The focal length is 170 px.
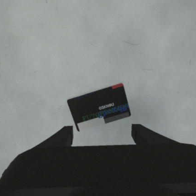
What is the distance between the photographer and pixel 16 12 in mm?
212

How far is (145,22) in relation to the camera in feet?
0.750

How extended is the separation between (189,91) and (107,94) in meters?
0.124

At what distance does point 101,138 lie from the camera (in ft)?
0.889

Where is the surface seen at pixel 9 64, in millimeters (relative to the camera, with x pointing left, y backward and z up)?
(121, -228, 46)

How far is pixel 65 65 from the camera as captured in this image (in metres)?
0.235

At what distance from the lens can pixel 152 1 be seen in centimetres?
22.2

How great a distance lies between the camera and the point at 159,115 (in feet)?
0.879

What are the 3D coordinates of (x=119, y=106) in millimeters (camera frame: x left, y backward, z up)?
(-32, -258, -13)

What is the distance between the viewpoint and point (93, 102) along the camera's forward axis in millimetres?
253

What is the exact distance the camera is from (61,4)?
21.4cm

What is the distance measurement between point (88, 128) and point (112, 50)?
0.122 metres

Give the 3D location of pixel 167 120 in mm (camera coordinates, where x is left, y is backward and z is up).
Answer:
(-109, -271, -35)

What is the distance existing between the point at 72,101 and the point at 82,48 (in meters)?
0.076

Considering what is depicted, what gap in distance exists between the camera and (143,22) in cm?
22.8
